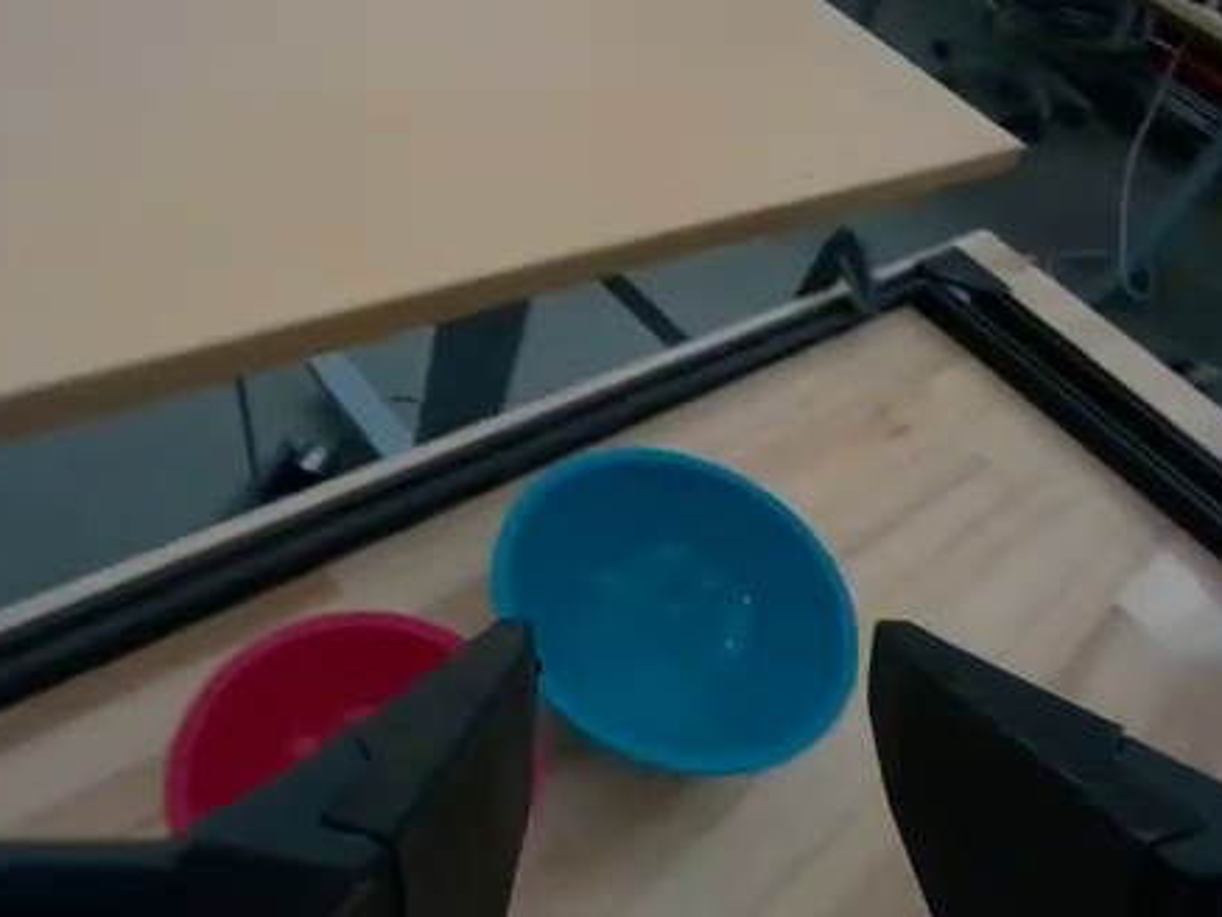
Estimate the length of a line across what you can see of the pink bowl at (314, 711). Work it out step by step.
Actual size: about 9.9 cm
Edges: (166, 768), (422, 618)
Size in the image = sqrt((422 - 166)^2 + (768 - 618)^2) = 297 px
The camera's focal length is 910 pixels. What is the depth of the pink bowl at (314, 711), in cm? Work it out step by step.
Distance from the camera = focal length * actual size / size in the image = 910 * 9.9 / 297 = 30.3 cm
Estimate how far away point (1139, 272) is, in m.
2.421
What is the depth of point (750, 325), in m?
0.626
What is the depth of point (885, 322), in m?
0.706
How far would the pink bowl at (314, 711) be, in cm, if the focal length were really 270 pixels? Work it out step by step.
Distance from the camera = focal length * actual size / size in the image = 270 * 9.9 / 297 = 9.0 cm
